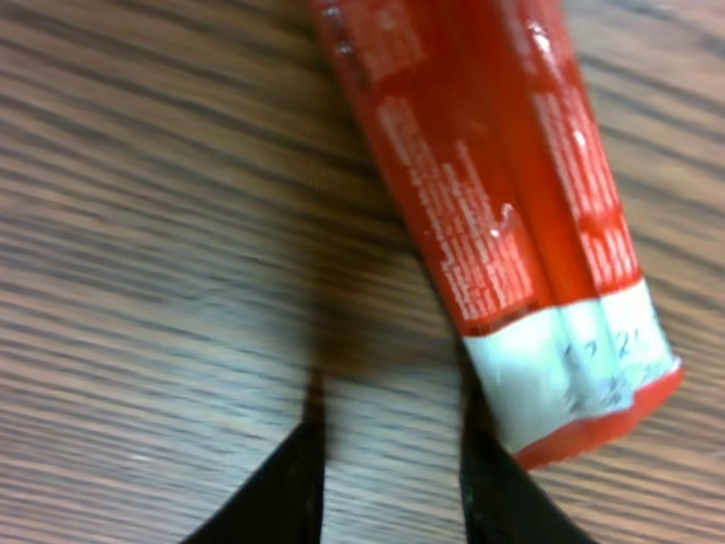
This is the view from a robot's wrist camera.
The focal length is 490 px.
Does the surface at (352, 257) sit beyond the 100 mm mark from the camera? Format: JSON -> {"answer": false}
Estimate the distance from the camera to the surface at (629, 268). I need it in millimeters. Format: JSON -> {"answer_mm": 75}
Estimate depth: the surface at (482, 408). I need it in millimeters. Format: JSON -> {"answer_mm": 92}
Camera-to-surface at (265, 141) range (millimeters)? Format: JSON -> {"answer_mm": 75}
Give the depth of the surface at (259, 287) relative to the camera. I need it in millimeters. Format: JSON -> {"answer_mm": 85}
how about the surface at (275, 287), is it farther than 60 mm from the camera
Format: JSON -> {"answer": true}
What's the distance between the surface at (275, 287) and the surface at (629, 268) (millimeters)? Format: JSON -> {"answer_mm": 58}
